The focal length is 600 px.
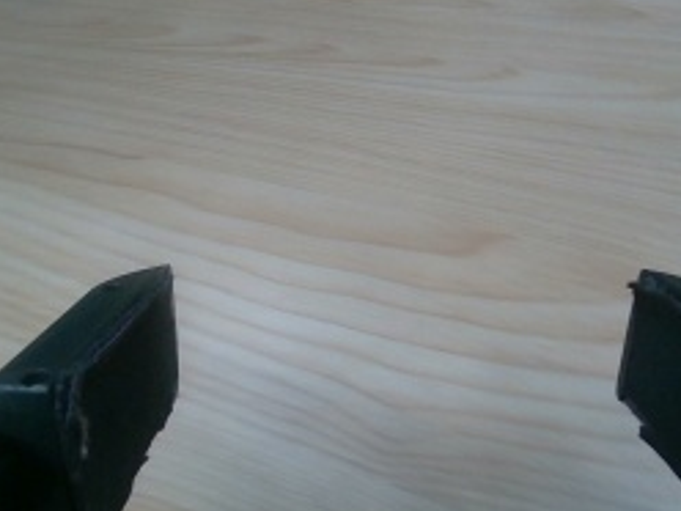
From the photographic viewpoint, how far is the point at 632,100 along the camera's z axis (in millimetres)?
228

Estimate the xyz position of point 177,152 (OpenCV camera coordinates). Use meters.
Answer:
(-0.062, -0.039, 0.227)

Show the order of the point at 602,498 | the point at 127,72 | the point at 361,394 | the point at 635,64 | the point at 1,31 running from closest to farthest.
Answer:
1. the point at 602,498
2. the point at 361,394
3. the point at 635,64
4. the point at 127,72
5. the point at 1,31

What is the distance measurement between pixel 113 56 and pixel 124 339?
0.249 m

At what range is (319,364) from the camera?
0.156m

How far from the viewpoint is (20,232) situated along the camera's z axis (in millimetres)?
202

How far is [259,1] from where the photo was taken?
31.6 centimetres

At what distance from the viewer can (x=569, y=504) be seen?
0.127 m

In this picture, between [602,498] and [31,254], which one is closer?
[602,498]

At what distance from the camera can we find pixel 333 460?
0.451ft

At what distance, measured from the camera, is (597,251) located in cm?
17.7

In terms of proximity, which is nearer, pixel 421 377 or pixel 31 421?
pixel 31 421

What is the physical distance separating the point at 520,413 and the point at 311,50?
19.4cm

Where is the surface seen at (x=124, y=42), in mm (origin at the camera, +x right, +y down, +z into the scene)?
(-106, -104, 295)

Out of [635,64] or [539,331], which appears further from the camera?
[635,64]

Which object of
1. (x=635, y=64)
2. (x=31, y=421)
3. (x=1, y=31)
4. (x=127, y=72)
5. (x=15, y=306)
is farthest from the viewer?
(x=1, y=31)

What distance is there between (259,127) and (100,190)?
64 millimetres

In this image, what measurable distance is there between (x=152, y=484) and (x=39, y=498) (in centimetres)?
8.0

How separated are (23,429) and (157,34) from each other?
0.906 ft

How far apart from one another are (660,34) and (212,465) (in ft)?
0.832

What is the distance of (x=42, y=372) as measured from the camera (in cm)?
6.2

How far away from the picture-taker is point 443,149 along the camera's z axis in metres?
0.215

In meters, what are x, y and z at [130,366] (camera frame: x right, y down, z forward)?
(-0.027, 0.014, 0.075)
